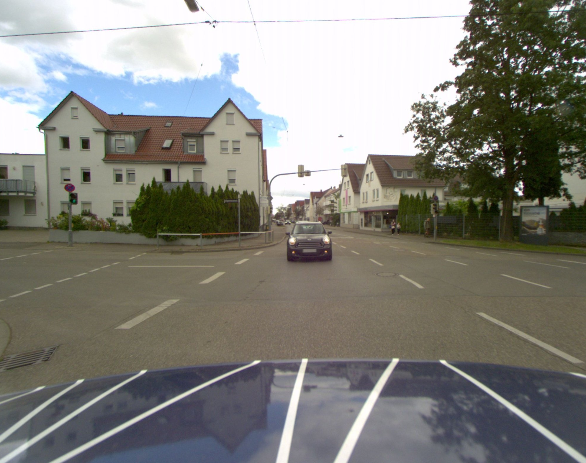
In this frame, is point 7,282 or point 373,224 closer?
point 7,282

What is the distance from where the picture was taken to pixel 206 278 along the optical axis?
837cm

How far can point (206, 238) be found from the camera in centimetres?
1595

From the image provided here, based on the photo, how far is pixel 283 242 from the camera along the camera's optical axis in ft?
71.0

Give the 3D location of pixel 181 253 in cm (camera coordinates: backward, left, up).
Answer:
(-1354, 546, -108)

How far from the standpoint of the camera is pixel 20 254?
12.4 metres

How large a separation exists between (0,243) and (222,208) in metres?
11.6

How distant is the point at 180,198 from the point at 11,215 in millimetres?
20461

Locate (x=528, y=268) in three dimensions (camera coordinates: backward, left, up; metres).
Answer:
(-9.13, -8.35, -1.31)

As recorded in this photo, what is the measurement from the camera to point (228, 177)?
25.5m

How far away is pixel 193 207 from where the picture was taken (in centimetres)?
1540

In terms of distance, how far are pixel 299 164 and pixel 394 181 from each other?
20361 millimetres

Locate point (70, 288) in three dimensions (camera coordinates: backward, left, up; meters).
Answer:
(-7.20, 5.68, -1.46)

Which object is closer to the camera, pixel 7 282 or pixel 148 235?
pixel 7 282

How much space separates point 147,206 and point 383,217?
29.1 m

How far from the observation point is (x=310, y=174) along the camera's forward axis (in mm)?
21984

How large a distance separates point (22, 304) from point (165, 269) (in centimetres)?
405

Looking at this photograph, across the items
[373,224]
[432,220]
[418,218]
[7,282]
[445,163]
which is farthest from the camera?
[373,224]

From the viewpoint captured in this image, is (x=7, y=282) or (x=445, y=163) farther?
(x=445, y=163)

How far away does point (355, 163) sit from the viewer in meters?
52.5

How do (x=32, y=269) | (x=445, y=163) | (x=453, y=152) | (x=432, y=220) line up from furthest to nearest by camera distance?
(x=432, y=220) > (x=445, y=163) > (x=453, y=152) > (x=32, y=269)

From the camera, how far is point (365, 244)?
18.5 meters

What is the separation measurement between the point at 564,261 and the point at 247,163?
75.1 feet
